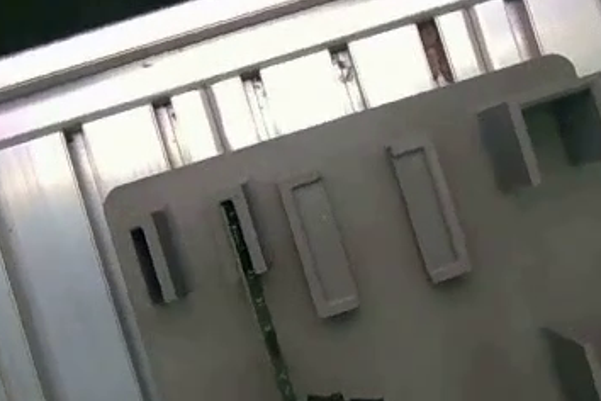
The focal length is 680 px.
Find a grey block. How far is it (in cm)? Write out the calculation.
Position in the image: (418, 172)
Endpoints: (408, 140), (452, 278)
Span in pixels = sqrt((452 - 408)**2 + (278 - 140)**2) = 145 px
True span ~ 5.8 cm
Distance = focal length * true span / span in pixels = 680 * 5.8 / 145 = 27.2 cm
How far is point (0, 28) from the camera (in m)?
1.11
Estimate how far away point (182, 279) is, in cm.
27.4
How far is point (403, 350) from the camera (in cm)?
27.9
